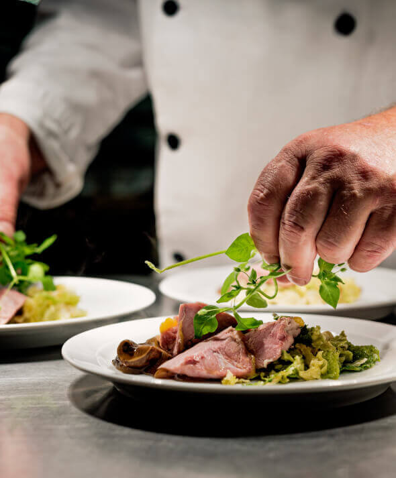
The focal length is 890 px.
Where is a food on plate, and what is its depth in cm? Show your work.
Pixel: (243, 350)
Edge pixels: (117, 350), (378, 354)
Apparent size = sqrt((378 - 117)^2 + (354 - 350)^2) = 261 px
True size: about 19.1 cm
Distance = focal length * true size / apparent size = 890 * 19.1 / 261 = 65.1 cm
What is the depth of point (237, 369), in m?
0.628
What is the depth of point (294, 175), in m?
0.654
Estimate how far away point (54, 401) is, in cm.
64.4
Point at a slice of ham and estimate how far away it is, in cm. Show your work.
Pixel: (211, 359)
Edge pixels: (156, 372), (246, 350)
Apparent size = sqrt((246 - 156)^2 + (372 - 350)^2) = 93 px
True size: about 6.6 cm
Distance = focal length * true size / apparent size = 890 * 6.6 / 93 = 63.2 cm
